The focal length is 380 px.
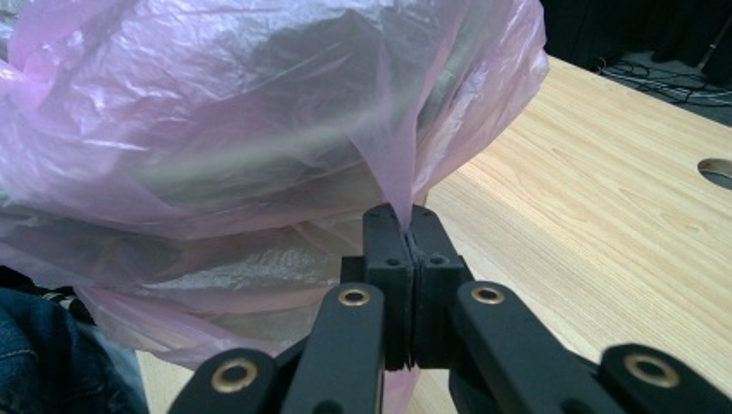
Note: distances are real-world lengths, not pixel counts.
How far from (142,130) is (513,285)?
26.5 cm

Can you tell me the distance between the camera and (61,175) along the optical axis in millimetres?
91

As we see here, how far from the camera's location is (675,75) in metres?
1.772

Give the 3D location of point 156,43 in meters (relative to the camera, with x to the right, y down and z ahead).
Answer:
(-0.051, -0.040, 0.091)

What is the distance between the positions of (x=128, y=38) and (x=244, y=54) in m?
0.031

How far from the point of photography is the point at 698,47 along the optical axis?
1753 millimetres

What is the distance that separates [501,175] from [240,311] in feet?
0.970

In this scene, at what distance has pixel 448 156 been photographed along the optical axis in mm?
126

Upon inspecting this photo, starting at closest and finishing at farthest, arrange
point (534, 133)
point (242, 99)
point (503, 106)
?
point (242, 99), point (503, 106), point (534, 133)

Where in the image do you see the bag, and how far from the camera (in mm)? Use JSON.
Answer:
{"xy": [214, 111], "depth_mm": 91}

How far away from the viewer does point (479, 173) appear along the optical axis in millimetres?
373

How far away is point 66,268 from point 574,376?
0.137 meters

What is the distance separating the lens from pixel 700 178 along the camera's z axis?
0.356 meters

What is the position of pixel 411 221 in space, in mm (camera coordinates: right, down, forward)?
(13, 4, 103)

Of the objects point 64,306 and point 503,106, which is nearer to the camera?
point 503,106

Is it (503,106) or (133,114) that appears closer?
(133,114)

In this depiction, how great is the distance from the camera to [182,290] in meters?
0.136

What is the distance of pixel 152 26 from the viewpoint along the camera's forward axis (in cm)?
9.2
